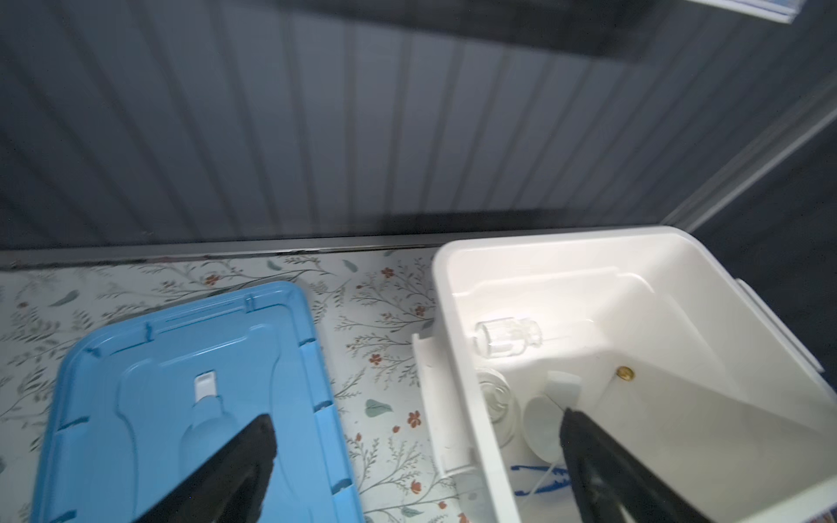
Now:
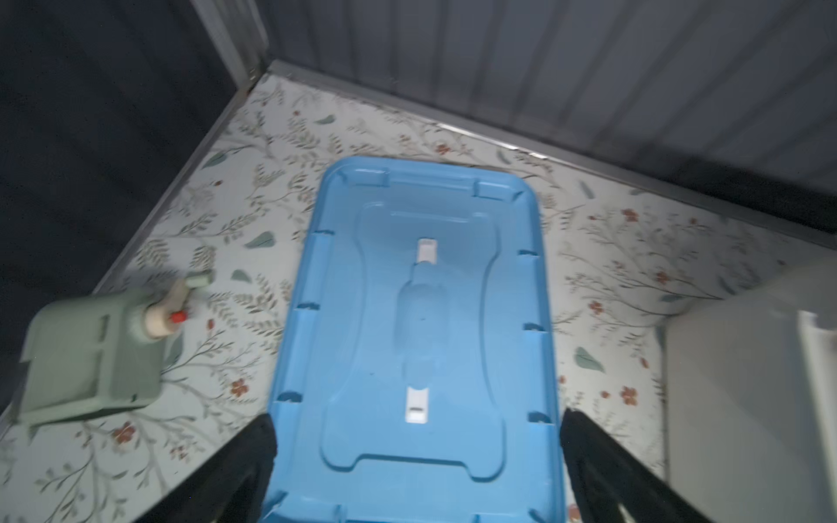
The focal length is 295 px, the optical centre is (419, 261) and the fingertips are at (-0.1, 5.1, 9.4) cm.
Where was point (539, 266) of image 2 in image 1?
[318, 348]
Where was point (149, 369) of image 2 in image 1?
out of view
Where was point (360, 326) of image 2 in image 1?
[135, 505]
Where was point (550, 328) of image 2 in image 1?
[336, 399]
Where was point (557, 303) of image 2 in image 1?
[343, 371]
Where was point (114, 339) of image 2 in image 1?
out of view
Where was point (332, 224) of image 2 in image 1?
[85, 410]
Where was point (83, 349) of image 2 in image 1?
out of view
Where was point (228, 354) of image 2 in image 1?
out of view
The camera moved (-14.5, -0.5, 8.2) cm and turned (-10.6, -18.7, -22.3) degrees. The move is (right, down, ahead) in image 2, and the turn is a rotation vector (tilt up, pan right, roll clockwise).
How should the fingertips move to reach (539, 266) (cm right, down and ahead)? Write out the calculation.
Match in image 1: (318, 348)
Lens distortion: small
With the camera's turn undone = (318, 348) rotated by (10.6, 18.7, 22.3) degrees = (404, 266)
Parallax in x = 404 - 539 = -135 px
Pixels from centre = 404 - 419 = -15 px
Depth = (focal length * move right - pixels from centre * move ahead) / parallax = (295 * (-14.5) - (-15) * 8.2) / (-135) = (-4277.5 - (-123)) / (-135) = -4154.5 / (-135) = 30.8 cm
Right of the camera ≈ 12.7 cm
Down from the camera ≈ 0.4 cm
From the fingertips = (right, down, depth) - fingertips = (12.7, 0.4, 30.8) - (-0.1, 5.1, 9.4) = (12.8, -4.7, 21.4) cm
Would closing now pinch that exact spot? no
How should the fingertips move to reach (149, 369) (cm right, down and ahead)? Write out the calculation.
Match in image 1: out of view, so can't triangulate
Depth ≈ 24.3 cm
Right of the camera ≈ -22.3 cm
Down from the camera ≈ 8.4 cm
From the fingertips = (right, down, depth) - fingertips = (-22.3, 8.4, 24.3) - (-0.1, 5.1, 9.4) = (-22.2, 3.3, 14.9) cm
Would closing now pinch that exact spot? no
